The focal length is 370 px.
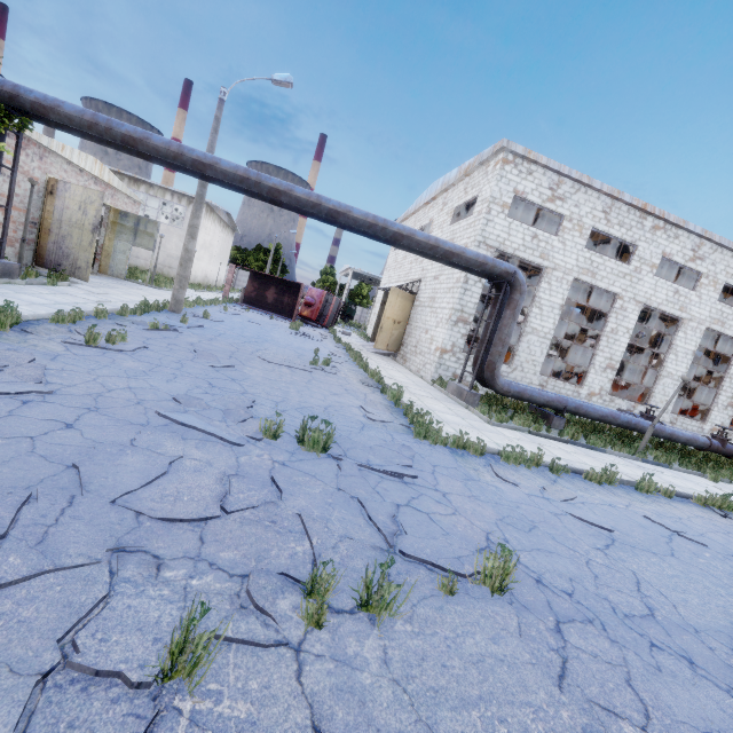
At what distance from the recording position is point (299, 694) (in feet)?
6.79

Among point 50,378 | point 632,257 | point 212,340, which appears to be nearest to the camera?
point 50,378

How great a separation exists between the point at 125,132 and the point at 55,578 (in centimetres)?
1207

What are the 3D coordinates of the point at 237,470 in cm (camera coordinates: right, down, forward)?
(-151, 121, 429)

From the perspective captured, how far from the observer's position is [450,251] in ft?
40.8

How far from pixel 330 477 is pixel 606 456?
36.5 feet

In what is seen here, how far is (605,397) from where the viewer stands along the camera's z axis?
2002 cm

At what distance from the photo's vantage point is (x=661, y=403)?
68.2 ft

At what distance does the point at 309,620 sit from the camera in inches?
98.3

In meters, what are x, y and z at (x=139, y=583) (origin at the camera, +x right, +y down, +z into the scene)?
(-1.51, 1.44, 2.43)

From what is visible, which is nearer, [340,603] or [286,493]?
[340,603]

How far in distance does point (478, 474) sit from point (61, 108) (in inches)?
546

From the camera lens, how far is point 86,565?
2.47 meters

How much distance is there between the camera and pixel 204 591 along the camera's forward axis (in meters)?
2.54

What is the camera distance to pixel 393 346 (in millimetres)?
23625

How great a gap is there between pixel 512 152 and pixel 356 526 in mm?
18272

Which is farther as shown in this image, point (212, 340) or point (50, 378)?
point (212, 340)

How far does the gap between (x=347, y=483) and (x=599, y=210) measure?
19849mm

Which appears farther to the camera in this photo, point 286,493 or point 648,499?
point 648,499

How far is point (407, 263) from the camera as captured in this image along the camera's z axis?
27.7 m

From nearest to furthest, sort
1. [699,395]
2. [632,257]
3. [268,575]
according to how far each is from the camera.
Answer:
[268,575], [632,257], [699,395]

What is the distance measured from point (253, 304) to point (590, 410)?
26.5 meters

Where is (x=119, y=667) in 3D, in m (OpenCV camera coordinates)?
(-1.26, 1.53, 1.87)
